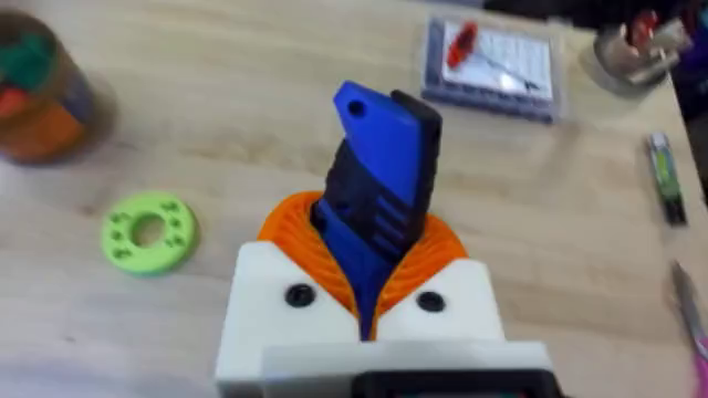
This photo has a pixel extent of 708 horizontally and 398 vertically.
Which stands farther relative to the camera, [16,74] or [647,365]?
[647,365]

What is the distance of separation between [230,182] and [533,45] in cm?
47.4

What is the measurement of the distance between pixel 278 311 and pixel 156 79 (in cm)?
51.6

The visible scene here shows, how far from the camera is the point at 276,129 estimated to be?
1.736ft

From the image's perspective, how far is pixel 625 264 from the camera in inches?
19.72

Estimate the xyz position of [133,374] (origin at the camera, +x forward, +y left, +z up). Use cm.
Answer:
(38.5, 21.5, -17.3)

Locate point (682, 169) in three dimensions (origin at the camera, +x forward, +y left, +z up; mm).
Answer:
(583, -467, 34)

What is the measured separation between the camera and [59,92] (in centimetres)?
40.9

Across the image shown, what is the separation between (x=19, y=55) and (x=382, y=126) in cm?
44.9

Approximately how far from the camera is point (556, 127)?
0.585 m

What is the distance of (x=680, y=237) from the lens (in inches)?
20.78

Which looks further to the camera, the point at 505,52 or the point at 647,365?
the point at 505,52

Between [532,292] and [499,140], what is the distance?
21.2 centimetres

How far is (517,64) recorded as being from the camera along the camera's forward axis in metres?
0.575

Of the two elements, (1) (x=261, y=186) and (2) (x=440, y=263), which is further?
(1) (x=261, y=186)

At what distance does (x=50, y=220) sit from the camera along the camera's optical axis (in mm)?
441

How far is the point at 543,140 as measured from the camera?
1.884 feet

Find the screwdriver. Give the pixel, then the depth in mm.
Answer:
(461, 45), 570 mm
